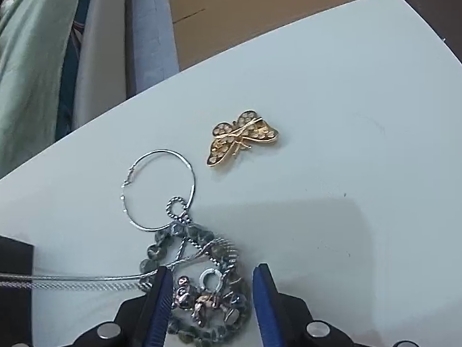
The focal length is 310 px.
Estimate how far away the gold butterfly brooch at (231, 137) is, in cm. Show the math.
Actual size ≈ 3.6 cm
Edge pixels: (209, 147), (268, 123)
Size in the image = √((268 - 209)² + (147 - 123)²) = 64 px
Depth = focal length × actual size / size in the image = 310 × 3.6 / 64 = 17.4 cm
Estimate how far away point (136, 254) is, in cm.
17.9
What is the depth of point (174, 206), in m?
0.18
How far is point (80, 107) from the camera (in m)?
0.55
